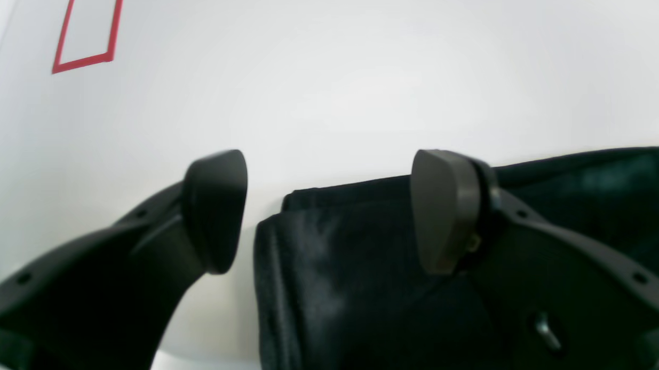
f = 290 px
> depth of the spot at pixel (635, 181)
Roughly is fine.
15 cm.
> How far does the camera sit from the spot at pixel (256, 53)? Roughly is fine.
26 cm.
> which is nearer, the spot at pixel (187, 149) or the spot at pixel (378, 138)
The spot at pixel (378, 138).
